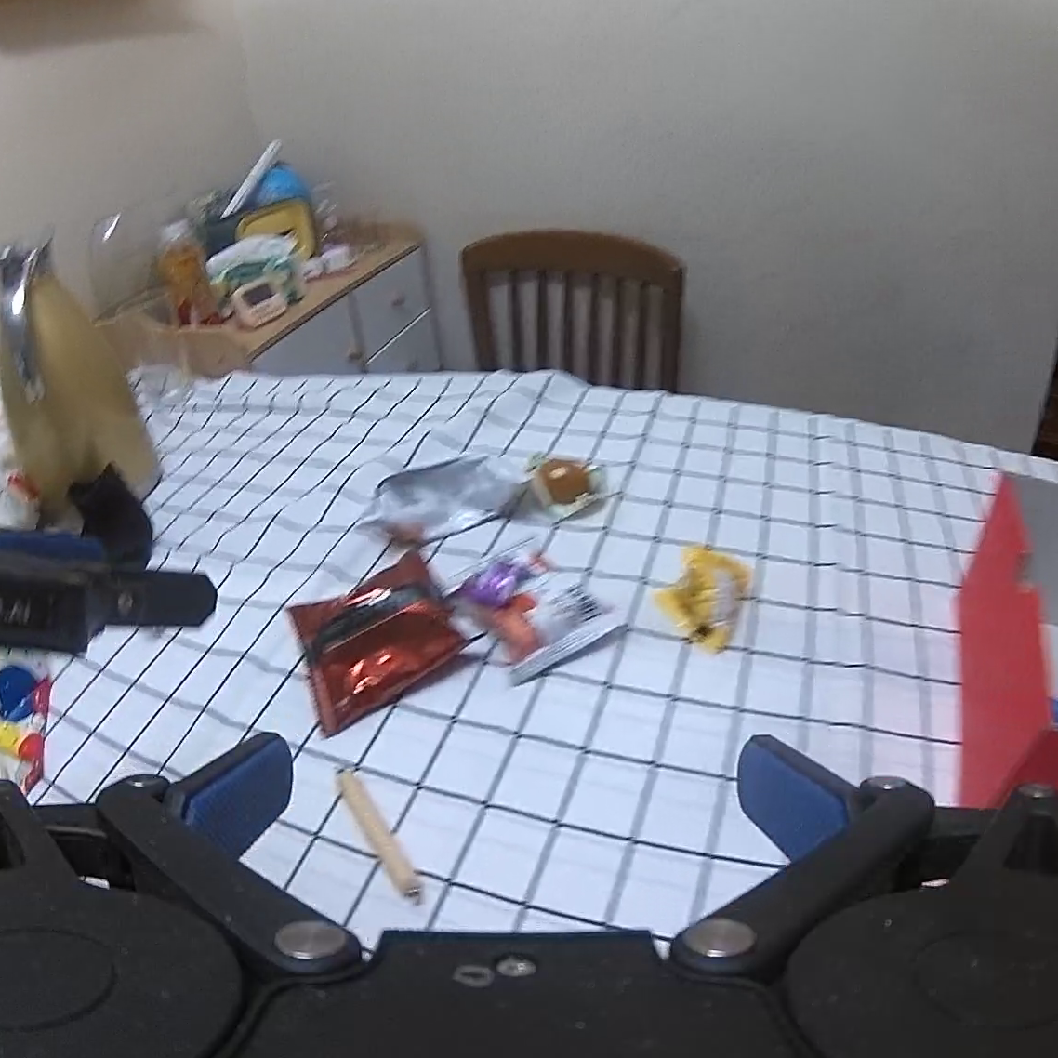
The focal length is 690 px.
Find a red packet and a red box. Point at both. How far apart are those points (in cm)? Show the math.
Red packet: pixel (374, 646), depth ≈ 39.2 cm
Red box: pixel (1017, 651), depth ≈ 27.0 cm
Gap in the image plane ≈ 32.4 cm
Depth gap = 39.2 - 27.0 = 12.2 cm
Straight-line distance = √(gap in the image plane² + depth gap²) = √(32.4² + 12.2²) = 34.6 cm
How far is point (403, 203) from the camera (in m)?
1.21
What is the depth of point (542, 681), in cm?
40.1
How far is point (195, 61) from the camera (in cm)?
92.6
